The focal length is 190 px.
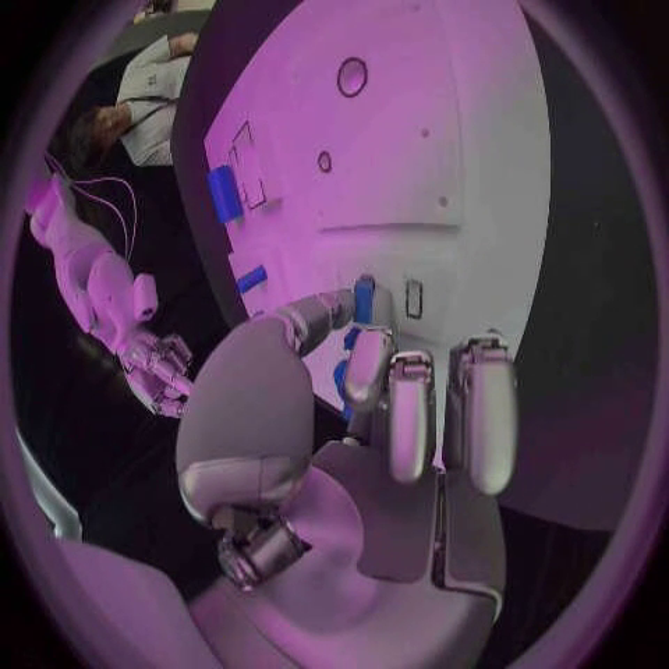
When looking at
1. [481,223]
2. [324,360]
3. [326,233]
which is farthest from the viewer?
[324,360]

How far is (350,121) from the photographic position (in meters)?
0.092

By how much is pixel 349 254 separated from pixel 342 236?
0.013 m

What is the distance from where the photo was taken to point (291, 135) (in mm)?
123

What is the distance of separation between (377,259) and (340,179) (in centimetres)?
5.3

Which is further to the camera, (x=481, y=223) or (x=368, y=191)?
(x=368, y=191)

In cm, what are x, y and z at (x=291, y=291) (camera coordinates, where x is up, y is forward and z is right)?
(4.0, 21.2, -5.3)

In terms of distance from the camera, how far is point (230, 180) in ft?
0.620

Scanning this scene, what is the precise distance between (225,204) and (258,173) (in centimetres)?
8.4

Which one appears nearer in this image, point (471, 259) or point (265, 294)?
point (471, 259)

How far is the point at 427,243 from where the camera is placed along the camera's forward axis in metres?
0.103

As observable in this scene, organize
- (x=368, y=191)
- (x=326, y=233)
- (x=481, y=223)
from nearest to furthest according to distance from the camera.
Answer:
(x=481, y=223) → (x=368, y=191) → (x=326, y=233)

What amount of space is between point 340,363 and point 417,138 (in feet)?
0.601

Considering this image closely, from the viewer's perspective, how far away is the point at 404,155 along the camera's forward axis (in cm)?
8.5

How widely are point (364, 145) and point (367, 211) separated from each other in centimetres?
3.5

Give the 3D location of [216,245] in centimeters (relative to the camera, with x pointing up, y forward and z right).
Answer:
(14.6, 32.4, -24.7)

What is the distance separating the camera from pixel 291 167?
13.9 cm

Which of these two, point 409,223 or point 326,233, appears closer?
point 409,223

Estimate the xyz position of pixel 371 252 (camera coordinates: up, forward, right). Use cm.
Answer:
(4.7, 13.0, 2.3)

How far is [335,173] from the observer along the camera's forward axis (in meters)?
0.116

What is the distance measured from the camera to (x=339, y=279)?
6.30 inches

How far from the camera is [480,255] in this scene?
0.088m

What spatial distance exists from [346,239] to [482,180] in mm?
98
